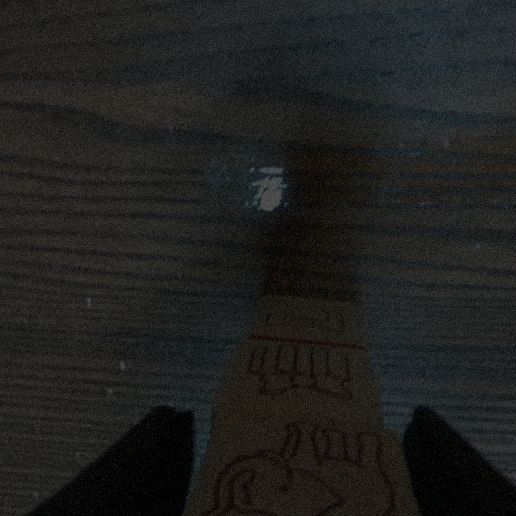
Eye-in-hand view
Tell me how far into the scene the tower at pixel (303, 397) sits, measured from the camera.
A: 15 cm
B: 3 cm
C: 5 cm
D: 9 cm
D
